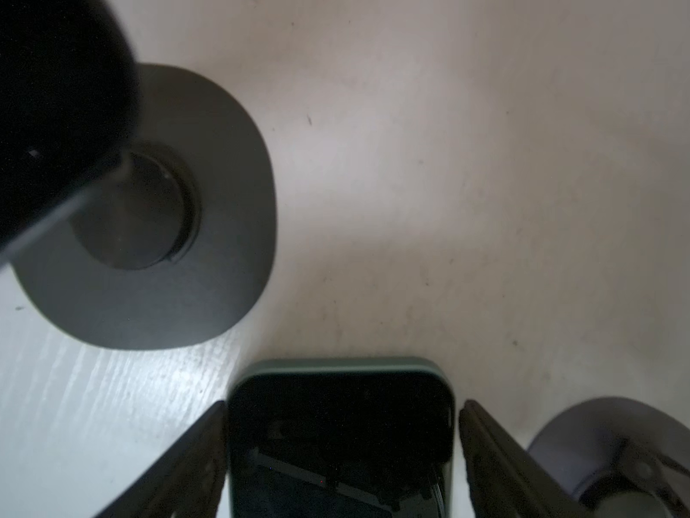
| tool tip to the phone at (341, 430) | 0.3cm |
